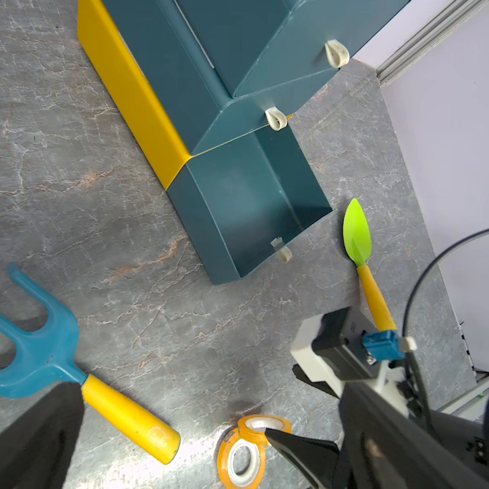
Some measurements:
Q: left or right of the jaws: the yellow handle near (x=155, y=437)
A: Left
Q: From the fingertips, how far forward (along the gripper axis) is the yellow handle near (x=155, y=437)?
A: ~7.8 centimeters
